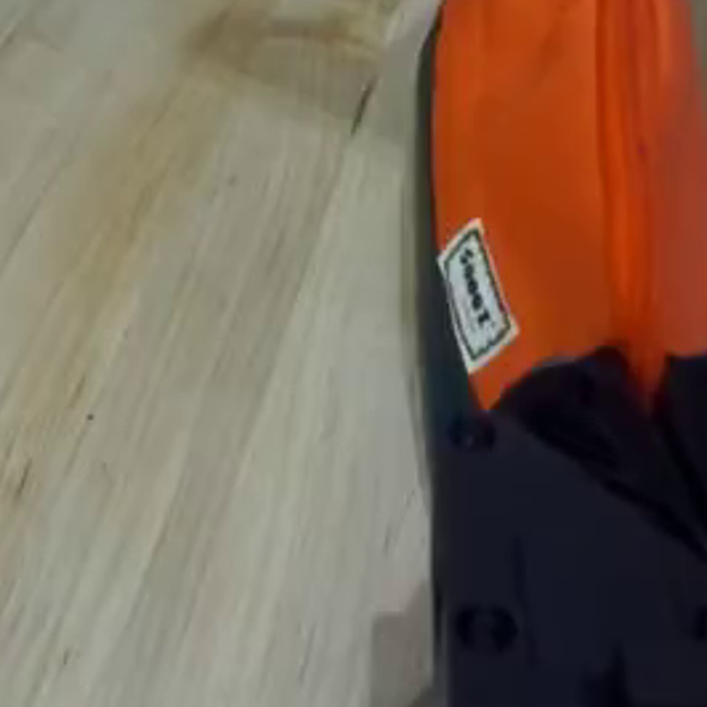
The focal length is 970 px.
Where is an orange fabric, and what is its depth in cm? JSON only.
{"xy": [570, 107], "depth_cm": 24.0}
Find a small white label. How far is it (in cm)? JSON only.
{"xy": [487, 328], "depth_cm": 24.3}
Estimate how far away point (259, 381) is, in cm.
28.2
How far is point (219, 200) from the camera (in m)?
0.323
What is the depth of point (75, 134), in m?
0.337
